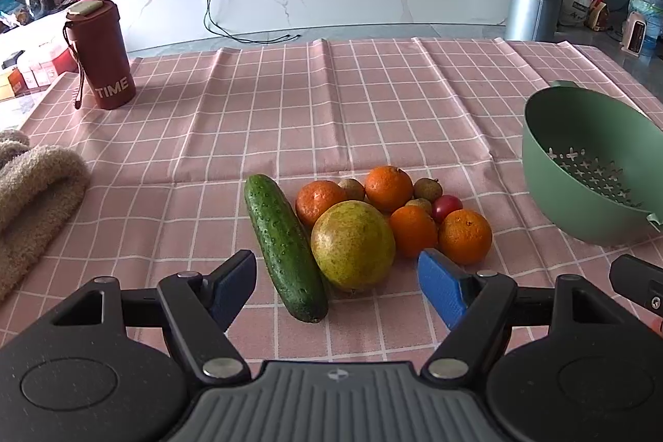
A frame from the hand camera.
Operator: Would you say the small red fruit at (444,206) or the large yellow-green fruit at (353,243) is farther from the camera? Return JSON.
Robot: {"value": "small red fruit"}
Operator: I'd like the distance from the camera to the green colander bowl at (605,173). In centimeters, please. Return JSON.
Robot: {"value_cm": 38.2}
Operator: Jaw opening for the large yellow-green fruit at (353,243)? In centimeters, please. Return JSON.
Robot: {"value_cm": 5.8}
